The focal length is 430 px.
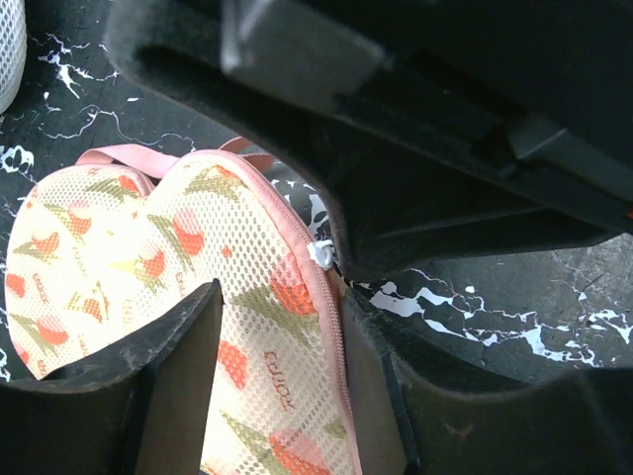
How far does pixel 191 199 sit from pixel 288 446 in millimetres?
107

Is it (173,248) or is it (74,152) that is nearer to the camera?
(173,248)

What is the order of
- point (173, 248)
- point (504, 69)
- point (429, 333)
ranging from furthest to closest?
point (429, 333) > point (173, 248) > point (504, 69)

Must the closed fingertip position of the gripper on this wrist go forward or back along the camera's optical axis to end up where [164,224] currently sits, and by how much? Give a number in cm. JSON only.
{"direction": "forward", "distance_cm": 4.6}

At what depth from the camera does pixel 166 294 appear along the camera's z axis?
0.670 feet

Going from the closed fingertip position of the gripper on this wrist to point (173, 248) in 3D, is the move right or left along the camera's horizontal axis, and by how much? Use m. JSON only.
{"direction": "left", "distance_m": 0.053}

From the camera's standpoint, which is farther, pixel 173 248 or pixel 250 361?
pixel 173 248

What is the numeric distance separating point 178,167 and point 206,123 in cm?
11.4

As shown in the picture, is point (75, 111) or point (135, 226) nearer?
point (135, 226)

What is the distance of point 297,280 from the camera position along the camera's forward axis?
141 millimetres

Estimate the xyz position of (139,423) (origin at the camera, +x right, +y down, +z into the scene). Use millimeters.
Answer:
(-28, 30, 66)

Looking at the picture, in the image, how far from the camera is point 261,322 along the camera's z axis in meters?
0.154

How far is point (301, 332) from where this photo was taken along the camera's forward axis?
14.4cm

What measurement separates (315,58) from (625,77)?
0.032 m

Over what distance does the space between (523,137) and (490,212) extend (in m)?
0.035

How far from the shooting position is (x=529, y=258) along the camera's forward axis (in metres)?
0.228

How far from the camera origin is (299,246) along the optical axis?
0.141 m

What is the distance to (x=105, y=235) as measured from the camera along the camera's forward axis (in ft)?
0.756

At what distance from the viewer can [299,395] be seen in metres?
0.150

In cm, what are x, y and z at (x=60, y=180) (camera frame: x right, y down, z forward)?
(-15.1, -3.4, 24.0)

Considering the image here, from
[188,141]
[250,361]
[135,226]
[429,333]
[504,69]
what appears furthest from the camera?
[188,141]

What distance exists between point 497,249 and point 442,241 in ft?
0.046

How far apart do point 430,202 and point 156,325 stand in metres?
0.070

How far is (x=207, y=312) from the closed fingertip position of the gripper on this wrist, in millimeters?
33

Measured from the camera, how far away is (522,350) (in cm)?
22.8

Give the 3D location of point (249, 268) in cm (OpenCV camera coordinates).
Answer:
(-2.5, 1.1, 15.6)

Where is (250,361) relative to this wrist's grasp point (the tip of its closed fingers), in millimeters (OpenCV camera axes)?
(-12, 27, 11)
